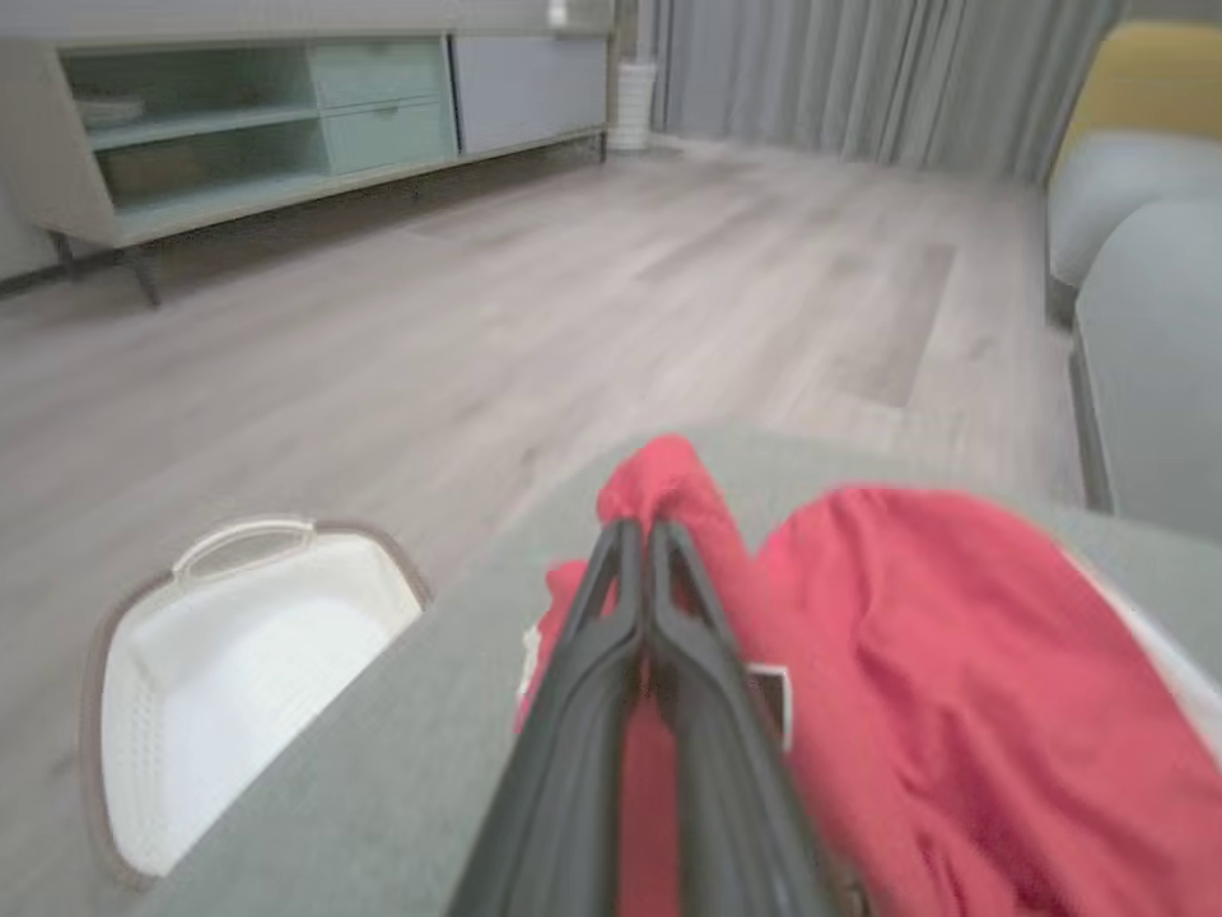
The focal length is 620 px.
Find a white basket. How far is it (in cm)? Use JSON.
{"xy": [234, 662], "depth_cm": 53.9}
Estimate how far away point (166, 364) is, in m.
1.147
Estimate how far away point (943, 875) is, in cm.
15.3
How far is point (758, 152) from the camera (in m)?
3.073
